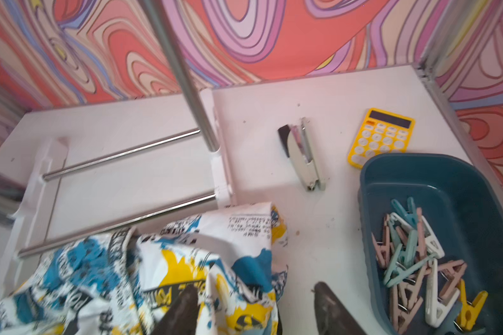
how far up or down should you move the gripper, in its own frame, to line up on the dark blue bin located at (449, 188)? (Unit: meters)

Down: 0.083 m.

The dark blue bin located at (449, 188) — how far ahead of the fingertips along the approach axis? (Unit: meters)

0.236 m.

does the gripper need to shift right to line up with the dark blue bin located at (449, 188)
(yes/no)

Yes.

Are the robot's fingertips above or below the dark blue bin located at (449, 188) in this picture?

Below.

